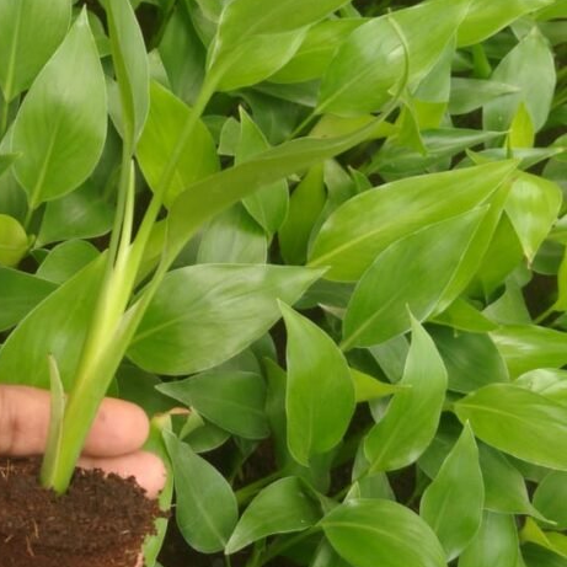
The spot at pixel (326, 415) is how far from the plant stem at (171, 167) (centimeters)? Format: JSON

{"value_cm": 13.2}

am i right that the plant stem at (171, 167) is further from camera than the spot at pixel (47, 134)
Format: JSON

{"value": false}

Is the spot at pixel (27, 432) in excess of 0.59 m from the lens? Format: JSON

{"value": false}

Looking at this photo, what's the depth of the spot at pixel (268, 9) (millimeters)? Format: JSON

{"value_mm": 328}

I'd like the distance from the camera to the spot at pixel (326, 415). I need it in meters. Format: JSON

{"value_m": 0.451}

